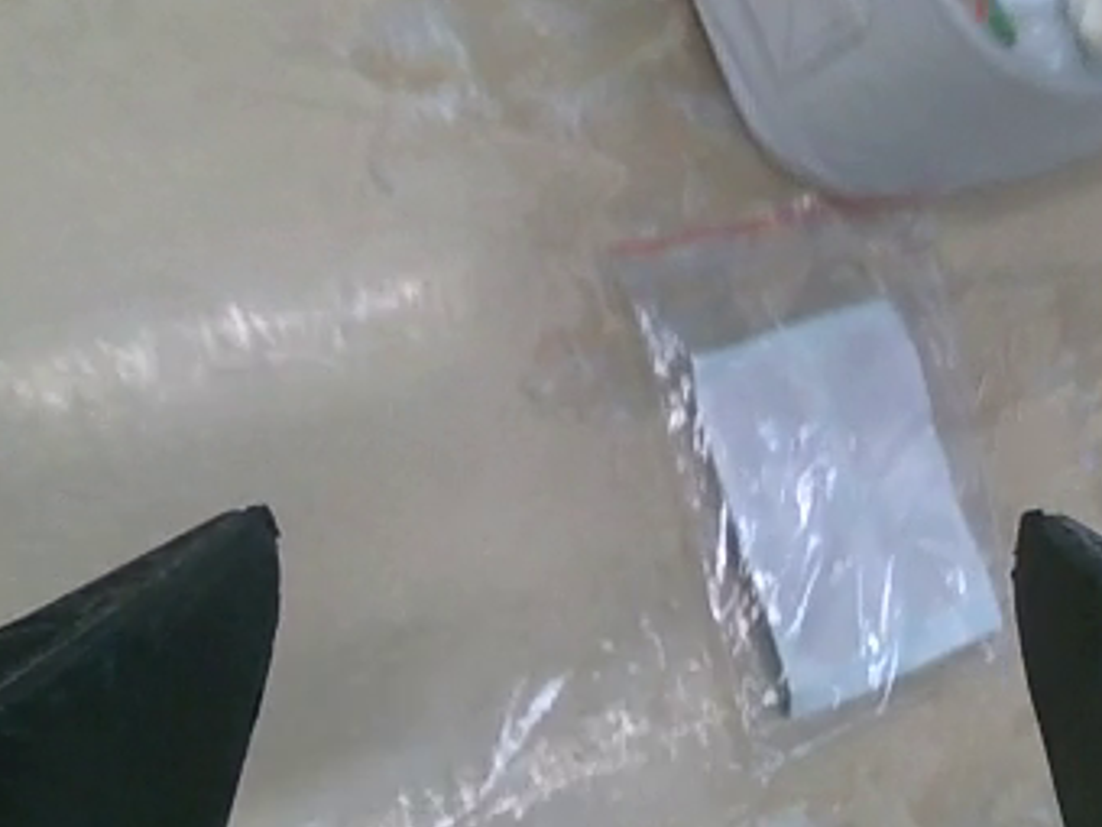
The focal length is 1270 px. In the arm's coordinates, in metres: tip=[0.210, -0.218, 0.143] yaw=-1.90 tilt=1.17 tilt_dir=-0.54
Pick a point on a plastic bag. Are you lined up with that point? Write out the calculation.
Plastic bag: at (795, 329)
Where the gripper would land if lowered straight down: (382, 603)
Gap right in the image: about 0.096 m
Gap up in the image: about 0.070 m
Image right, in the arm's axes = (cos(yaw), sin(yaw)) = (cos(-1.90), sin(-1.90)) = (-0.323, -0.946)
Image up, in the arm's axes = (-sin(yaw), cos(yaw)) = (0.946, -0.323)
Move = gap right * image right + gap up * image up = 0.096 * (-0.323, -0.946) + 0.070 * (0.946, -0.323) = (0.035, -0.113) m
Goal = tip + move = (0.210, -0.218) + (0.035, -0.113) = (0.245, -0.331) m
Distance to move = sqrt(0.035^2 + (-0.113)^2) = 0.118 m
Lined up (within 0.02 m)? 0.118 >= 0.02, so no
